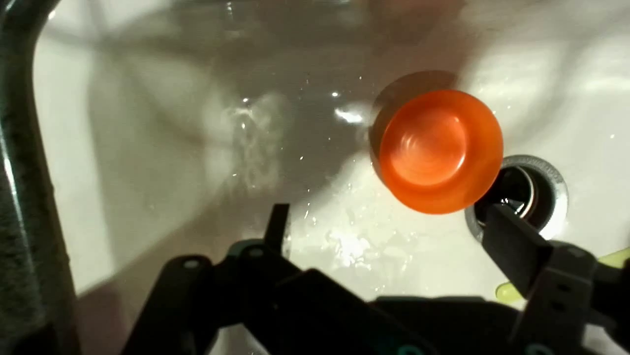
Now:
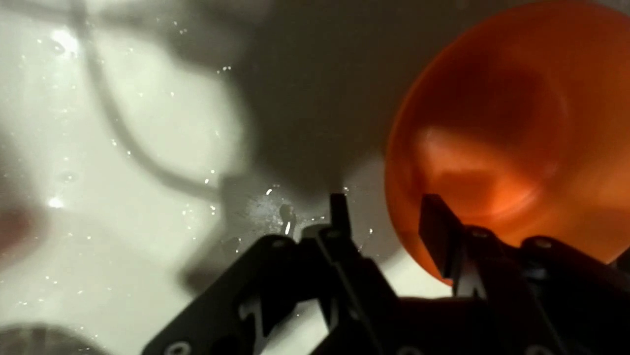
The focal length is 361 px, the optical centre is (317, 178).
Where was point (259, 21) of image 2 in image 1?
[313, 134]
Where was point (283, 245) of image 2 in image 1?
on the gripper
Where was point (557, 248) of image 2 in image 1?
on the gripper
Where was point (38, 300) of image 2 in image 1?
hidden
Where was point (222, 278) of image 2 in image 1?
on the gripper
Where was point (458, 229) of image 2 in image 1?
on the gripper
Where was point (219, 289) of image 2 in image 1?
on the gripper
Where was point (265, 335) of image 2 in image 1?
on the gripper
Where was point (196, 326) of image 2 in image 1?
on the gripper
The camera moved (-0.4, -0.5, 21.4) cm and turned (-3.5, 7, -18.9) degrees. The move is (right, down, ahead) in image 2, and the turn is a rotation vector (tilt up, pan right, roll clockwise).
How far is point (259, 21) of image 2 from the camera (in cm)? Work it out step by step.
In image 1: (313, 134)
Lens distortion: small
With the camera's turn undone = (313, 134) rotated by (3.5, -7, 18.9) degrees = (288, 105)
Shift in y = 105 − 21 = 84 px
Pixels from centre = 105 − 178 = -73 px
Depth = (focal length × move down − pixels from centre × move ahead) ÷ shift = (361 × (-0.5) − (-73) × 21.4) ÷ 84 = (-180.5 − (-1562.2)) ÷ 84 = 1381.7 ÷ 84 = 16.4 cm
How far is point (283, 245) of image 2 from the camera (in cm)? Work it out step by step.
In image 1: it moves with the camera, so can't triangulate
Estimated depth ≈ 11.8 cm
